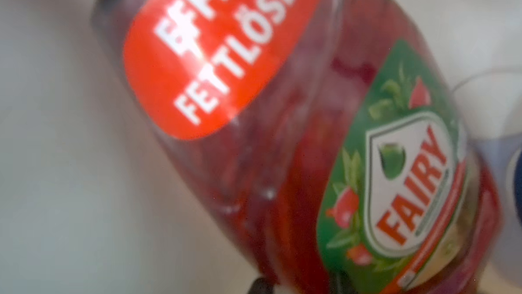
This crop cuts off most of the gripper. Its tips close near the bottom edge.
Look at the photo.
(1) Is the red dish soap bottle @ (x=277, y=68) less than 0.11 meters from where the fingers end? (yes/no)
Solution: yes
